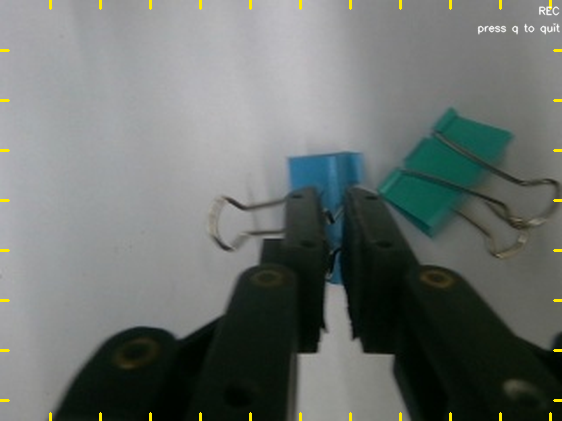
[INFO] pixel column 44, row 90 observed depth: 0.161 m.
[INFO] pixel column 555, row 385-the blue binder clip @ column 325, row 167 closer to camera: Pixel column 555, row 385.
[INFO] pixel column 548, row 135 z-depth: 0.143 m.
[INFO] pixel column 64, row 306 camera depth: 0.159 m.
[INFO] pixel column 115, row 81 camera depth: 0.159 m.
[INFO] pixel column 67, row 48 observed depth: 0.160 m.
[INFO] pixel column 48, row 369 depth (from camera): 0.159 m.
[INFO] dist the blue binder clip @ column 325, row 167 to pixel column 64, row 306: 0.120 m.
